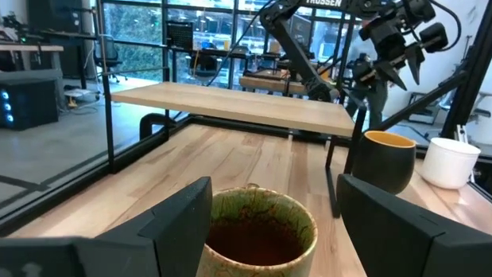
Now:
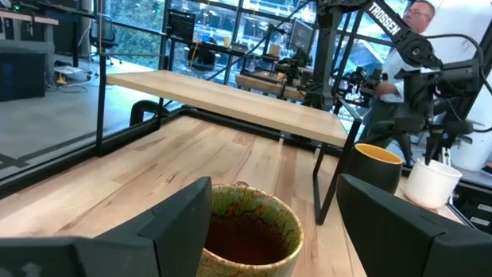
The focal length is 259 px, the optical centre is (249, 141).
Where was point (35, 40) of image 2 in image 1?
[43, 68]
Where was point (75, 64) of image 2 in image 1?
[84, 86]
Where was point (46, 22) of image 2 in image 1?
[52, 50]
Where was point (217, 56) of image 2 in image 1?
[219, 60]
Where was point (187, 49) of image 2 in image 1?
[189, 58]
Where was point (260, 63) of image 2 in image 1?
[262, 62]
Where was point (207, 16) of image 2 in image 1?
[205, 22]
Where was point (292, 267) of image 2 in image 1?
[309, 264]
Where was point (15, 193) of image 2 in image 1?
[39, 218]
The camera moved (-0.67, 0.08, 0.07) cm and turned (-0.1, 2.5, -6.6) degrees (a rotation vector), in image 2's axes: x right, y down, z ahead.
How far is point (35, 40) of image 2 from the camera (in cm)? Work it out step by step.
In image 1: (43, 68)
Lens distortion: small
Corrected for the turn = (43, 68) rotated by (0.1, -2.5, 6.6) degrees = (34, 40)
Disparity in x = 34 - 35 = -1 px, too small to triangulate
Depth ≈ 280.1 cm
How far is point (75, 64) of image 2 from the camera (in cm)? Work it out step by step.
In image 1: (84, 86)
Lens distortion: small
Corrected for the turn = (84, 86) rotated by (0.1, -2.5, 6.6) degrees = (75, 64)
Disparity in x = 75 - 75 = 0 px, too small to triangulate
Depth ≈ 356.9 cm
